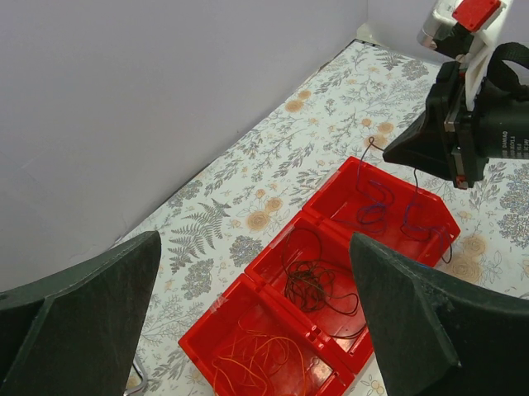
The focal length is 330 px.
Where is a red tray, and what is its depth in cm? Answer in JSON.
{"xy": [335, 205], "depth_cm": 51.9}
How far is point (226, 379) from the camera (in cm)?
37.0
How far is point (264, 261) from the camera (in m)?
0.440
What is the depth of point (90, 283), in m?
0.088
